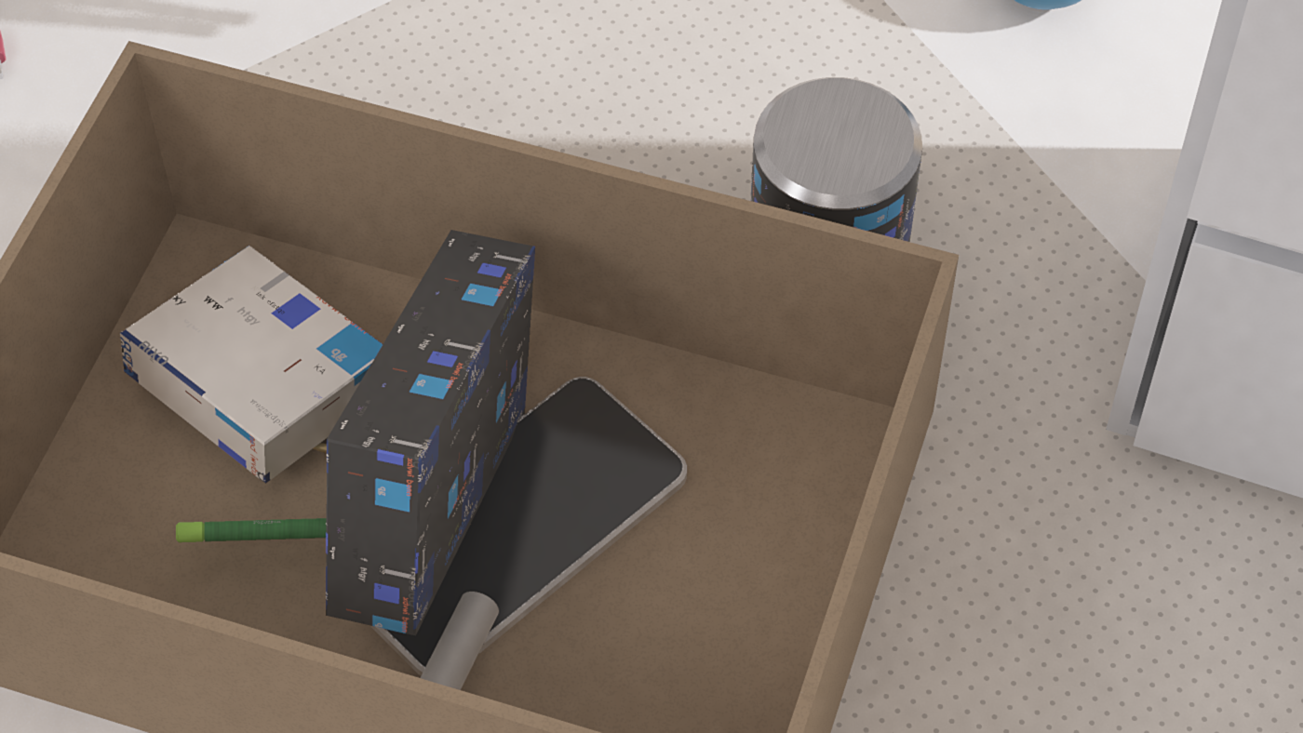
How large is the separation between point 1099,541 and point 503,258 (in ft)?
0.955

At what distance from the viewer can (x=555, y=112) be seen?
126.1 centimetres

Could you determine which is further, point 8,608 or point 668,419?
point 668,419

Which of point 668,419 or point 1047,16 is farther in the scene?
point 1047,16

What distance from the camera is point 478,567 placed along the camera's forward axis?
3.620 feet

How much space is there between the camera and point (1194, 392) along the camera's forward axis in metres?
1.089

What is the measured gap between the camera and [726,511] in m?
1.128

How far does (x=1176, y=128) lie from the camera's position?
125.4 cm

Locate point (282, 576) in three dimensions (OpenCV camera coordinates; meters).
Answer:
(-0.161, 0.092, 1.111)

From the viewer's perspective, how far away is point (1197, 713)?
3.529ft

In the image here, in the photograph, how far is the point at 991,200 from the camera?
1229mm

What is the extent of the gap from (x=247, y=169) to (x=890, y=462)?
35.1 centimetres

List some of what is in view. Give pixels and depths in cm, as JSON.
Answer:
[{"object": "box", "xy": [250, 361], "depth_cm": 112.9}, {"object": "cylinder", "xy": [462, 640], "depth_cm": 106.1}]

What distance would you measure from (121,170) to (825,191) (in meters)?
0.318

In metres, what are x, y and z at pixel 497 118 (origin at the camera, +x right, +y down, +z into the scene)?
(-0.076, -0.123, 1.258)

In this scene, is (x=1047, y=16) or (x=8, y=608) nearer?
(x=8, y=608)

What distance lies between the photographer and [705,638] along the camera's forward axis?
43.03 inches

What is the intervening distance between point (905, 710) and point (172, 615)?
31.4cm
